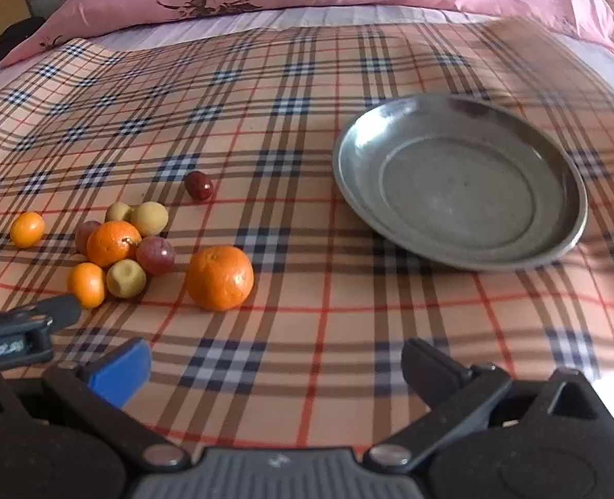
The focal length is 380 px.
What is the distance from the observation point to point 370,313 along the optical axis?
227 millimetres

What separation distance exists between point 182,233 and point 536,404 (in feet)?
0.893

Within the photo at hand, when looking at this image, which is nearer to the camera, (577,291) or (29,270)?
(577,291)

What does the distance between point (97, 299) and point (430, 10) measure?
0.835 metres

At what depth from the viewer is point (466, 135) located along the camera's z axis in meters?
0.337

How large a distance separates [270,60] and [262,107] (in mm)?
135

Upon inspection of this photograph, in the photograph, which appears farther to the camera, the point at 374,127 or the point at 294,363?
the point at 374,127

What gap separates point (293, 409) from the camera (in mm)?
168

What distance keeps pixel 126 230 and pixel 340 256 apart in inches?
6.07

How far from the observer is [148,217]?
0.285m

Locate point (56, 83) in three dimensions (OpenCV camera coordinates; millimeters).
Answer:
(-451, -307, 549)

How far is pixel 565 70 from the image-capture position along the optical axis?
379mm

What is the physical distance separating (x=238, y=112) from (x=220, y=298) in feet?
0.829

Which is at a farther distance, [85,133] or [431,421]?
[85,133]

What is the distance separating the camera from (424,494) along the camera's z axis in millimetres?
49

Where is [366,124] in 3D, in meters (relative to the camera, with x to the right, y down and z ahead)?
(0.054, -0.111, 0.330)

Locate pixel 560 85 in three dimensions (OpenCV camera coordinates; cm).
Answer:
(30.5, -19.3, 35.6)

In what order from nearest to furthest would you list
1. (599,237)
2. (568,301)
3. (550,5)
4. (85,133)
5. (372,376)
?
(372,376) → (568,301) → (599,237) → (85,133) → (550,5)

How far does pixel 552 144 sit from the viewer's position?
288mm

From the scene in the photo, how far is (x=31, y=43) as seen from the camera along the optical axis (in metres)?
0.791

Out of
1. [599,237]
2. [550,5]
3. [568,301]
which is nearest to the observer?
[568,301]

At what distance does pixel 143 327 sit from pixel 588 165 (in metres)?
0.402

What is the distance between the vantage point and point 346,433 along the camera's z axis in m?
0.152
